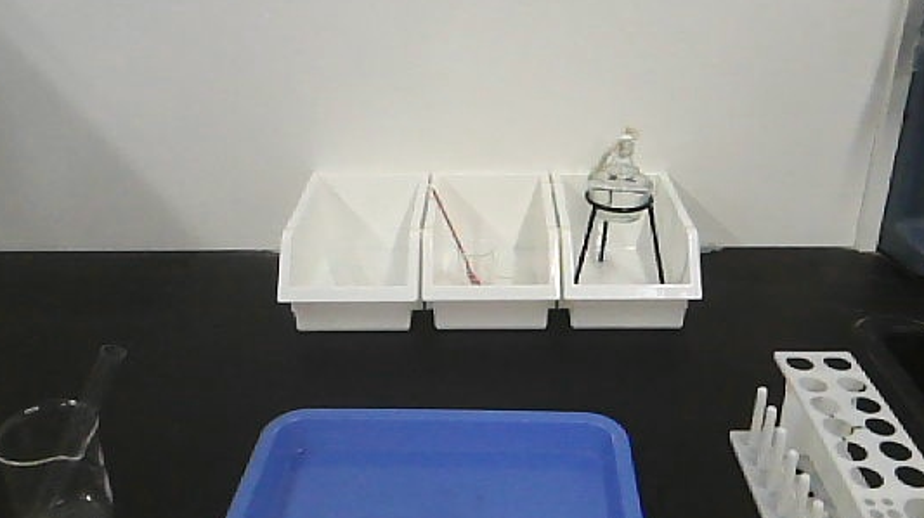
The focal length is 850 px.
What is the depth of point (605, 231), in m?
1.141
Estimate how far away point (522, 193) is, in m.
1.128
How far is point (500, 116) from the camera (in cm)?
109.8
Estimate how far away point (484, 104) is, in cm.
109.2
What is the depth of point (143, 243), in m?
1.173
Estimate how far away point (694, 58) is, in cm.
106.7
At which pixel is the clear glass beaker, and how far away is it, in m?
(61, 491), 0.710 m
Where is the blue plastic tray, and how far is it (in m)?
(331, 513), 0.727 m
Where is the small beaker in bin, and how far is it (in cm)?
(470, 264), 107.4 cm
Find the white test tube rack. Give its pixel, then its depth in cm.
(857, 501), 61.7 cm
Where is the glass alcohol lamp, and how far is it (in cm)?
(619, 191), 101.6 cm
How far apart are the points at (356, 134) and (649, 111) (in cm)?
37.8
